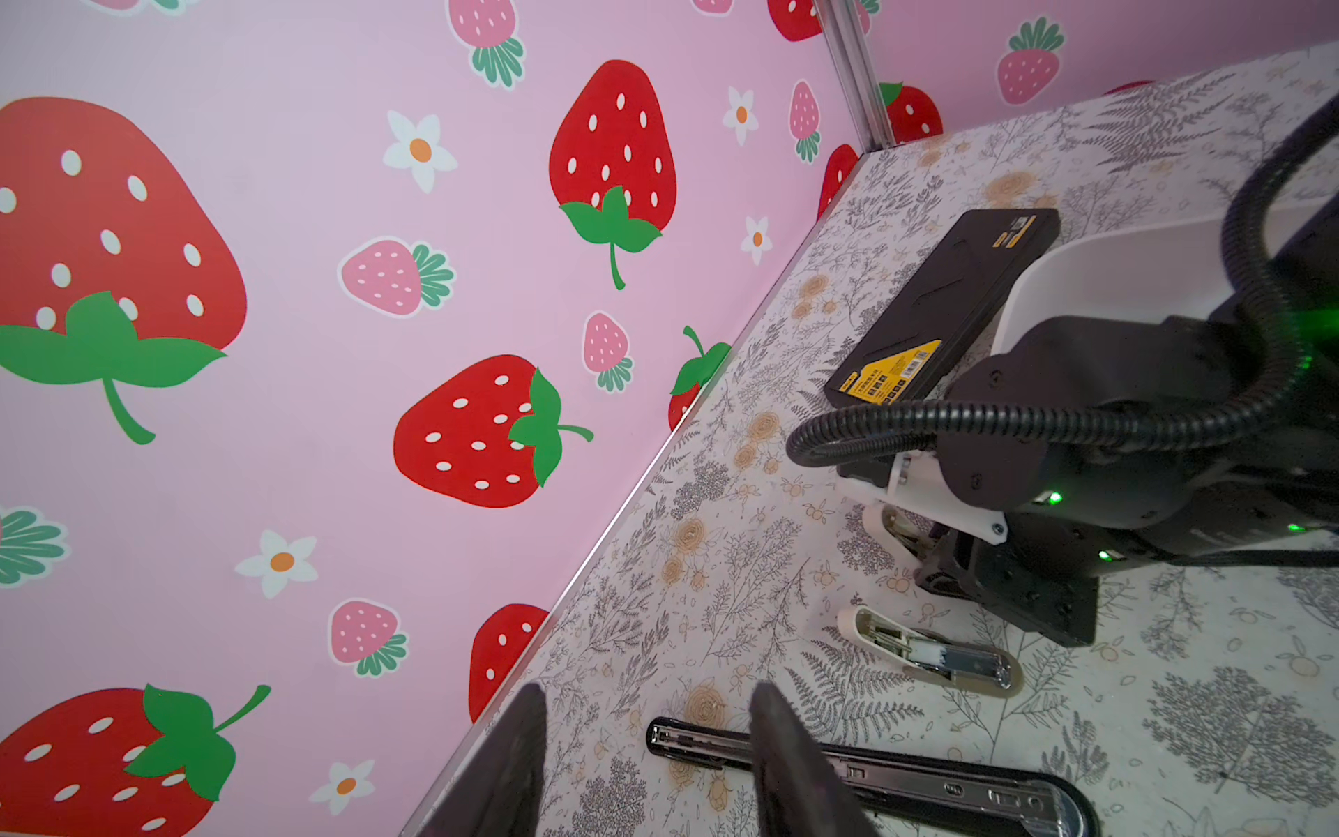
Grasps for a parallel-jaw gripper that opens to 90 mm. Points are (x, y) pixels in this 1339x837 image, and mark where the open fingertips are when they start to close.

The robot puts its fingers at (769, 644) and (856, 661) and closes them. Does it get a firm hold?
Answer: No

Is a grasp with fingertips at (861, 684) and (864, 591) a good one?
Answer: Yes

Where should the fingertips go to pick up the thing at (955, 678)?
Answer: [[864, 691], [877, 585]]

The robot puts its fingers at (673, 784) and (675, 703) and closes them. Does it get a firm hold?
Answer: Yes

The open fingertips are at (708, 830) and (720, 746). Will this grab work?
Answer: No

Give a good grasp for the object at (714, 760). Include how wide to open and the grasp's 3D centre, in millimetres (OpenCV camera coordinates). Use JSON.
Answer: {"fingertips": [[699, 785], [709, 716]], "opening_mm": 46, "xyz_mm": [45, 241, 389]}

